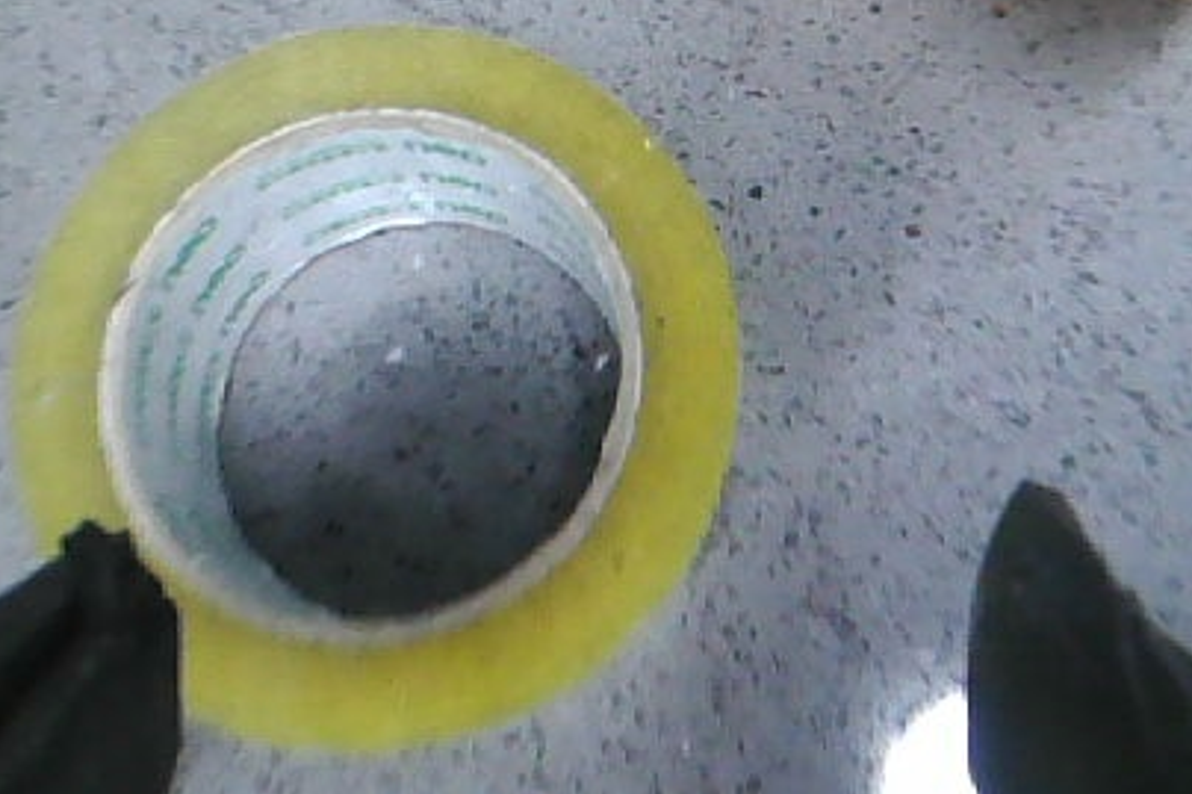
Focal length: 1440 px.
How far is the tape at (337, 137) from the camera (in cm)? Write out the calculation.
True size: about 11.0 cm
Edge pixels: (151, 119), (618, 643)
Size in pixels = sqrt((618 - 151)^2 + (643 - 119)^2) = 702 px
Depth = focal length * true size / size in pixels = 1440 * 11.0 / 702 = 22.6 cm
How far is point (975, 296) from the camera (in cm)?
26.3
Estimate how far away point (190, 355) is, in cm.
24.9
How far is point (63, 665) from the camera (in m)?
0.091
